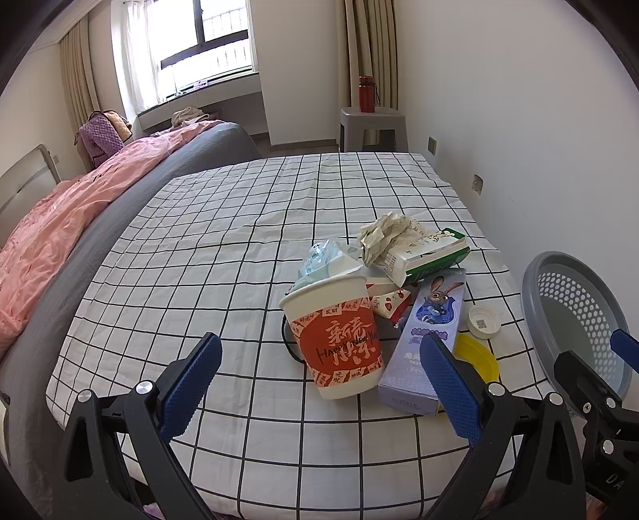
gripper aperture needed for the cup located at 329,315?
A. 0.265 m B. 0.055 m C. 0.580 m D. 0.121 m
B

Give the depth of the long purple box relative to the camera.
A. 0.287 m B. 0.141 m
B

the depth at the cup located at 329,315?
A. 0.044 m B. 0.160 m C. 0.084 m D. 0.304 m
B

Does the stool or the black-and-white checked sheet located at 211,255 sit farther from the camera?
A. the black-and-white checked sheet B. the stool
B

